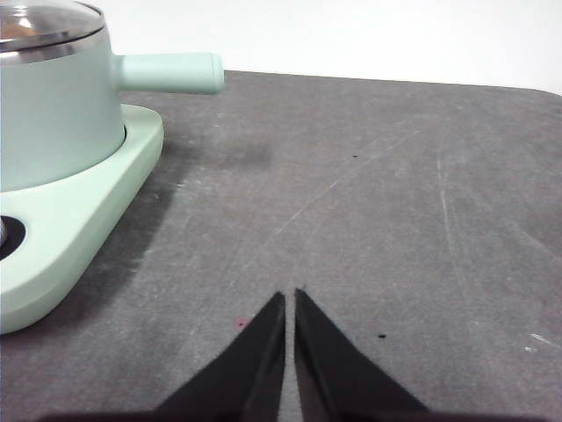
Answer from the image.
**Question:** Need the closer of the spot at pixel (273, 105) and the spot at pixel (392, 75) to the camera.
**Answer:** the spot at pixel (273, 105)

